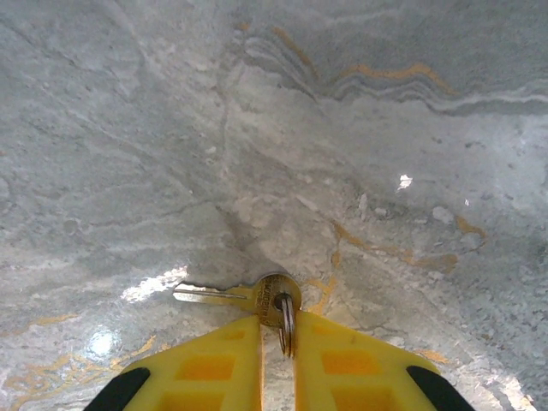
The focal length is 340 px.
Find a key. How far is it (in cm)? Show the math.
Location: (265, 299)
Opposite edges: (179, 300), (300, 300)
Span in pixels = 300 - 179 = 121 px
Actual span ≈ 3.3 cm
Distance from the camera = focal length · actual span / span in pixels = 340 · 3.3 / 121 = 9.3 cm
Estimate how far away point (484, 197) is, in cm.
8.3
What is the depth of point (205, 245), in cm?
8.6
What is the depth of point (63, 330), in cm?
9.4
